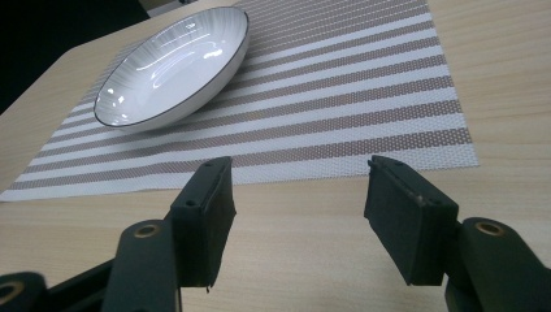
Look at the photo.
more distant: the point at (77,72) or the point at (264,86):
point at (77,72)
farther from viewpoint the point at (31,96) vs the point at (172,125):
point at (31,96)
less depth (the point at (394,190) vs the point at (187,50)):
point at (394,190)
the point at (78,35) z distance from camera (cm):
122.2
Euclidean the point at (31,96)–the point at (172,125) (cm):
42.6
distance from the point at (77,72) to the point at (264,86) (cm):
42.8
